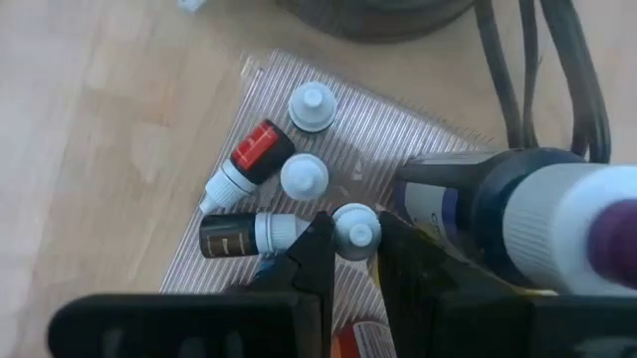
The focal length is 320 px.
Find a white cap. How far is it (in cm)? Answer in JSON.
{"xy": [313, 99], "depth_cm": 11.4}
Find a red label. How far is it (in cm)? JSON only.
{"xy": [262, 138], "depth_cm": 13.1}
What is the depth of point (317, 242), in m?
0.08
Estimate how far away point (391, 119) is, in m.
0.15
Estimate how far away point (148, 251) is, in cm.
15.5
